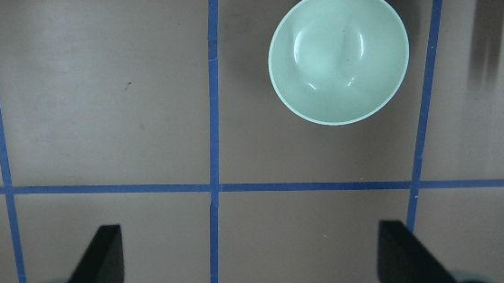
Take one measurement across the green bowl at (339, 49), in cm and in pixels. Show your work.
True size ≈ 13.5 cm
Edge pixels: (288, 107), (389, 5)
Size in pixels = √((389 - 288)² + (107 - 5)²) = 144 px
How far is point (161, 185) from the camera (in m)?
0.50
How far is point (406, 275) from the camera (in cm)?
12.4
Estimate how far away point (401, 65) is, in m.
0.41
